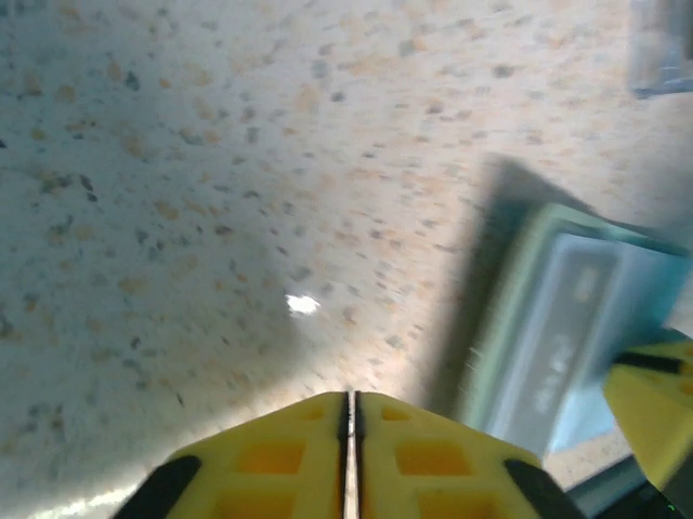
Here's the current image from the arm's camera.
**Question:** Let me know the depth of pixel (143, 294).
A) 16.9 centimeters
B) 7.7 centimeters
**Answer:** B) 7.7 centimeters

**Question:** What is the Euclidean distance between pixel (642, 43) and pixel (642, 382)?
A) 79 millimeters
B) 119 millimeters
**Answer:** B) 119 millimeters

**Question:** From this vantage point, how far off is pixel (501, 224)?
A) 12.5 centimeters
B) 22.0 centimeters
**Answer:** A) 12.5 centimeters

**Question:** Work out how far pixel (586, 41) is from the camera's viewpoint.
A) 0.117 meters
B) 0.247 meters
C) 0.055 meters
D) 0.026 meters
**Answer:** A) 0.117 meters

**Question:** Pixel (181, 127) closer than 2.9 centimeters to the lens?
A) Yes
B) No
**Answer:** B) No

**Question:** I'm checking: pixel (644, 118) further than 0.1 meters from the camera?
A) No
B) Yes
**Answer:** B) Yes

